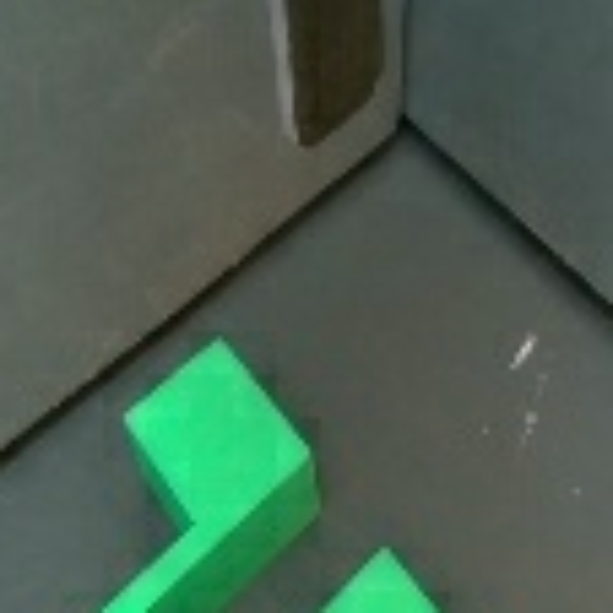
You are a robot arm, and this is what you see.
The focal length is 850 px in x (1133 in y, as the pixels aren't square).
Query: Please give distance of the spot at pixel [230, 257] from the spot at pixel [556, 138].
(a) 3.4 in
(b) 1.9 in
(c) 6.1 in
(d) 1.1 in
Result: c
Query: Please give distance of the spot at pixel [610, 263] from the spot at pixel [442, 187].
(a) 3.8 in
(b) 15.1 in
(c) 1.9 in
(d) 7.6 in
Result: a
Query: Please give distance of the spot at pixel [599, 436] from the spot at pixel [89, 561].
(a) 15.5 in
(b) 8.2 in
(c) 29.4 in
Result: b
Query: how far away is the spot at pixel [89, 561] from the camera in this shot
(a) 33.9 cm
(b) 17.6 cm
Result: a
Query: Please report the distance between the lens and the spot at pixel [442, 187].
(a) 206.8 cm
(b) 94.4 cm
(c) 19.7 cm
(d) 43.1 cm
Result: d
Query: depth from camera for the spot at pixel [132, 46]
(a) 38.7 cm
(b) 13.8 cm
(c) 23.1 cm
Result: a
